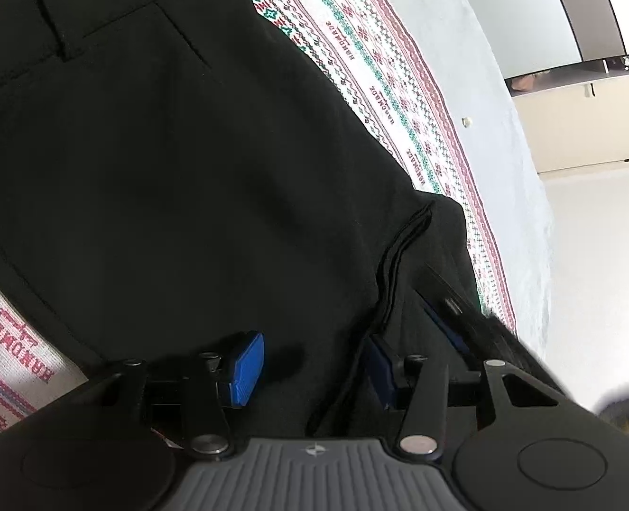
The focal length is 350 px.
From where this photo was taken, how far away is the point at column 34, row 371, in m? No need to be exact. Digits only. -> 0.10
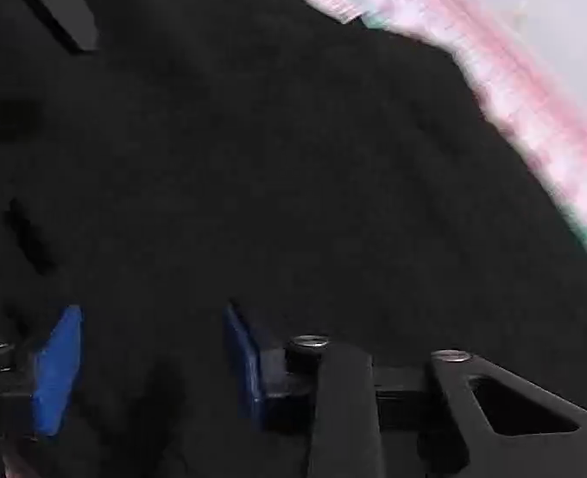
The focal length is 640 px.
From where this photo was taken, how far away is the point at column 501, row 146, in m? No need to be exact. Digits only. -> 0.33
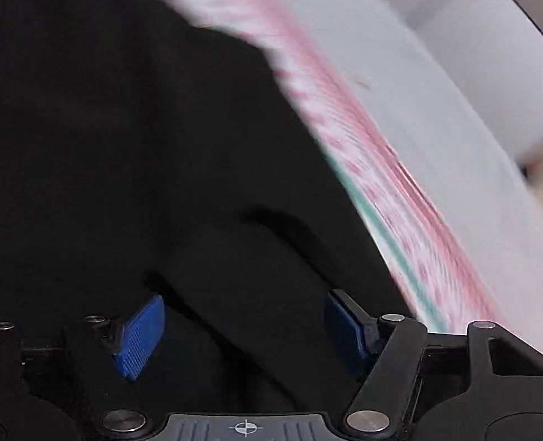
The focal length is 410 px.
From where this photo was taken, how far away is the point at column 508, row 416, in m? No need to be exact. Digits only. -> 0.05
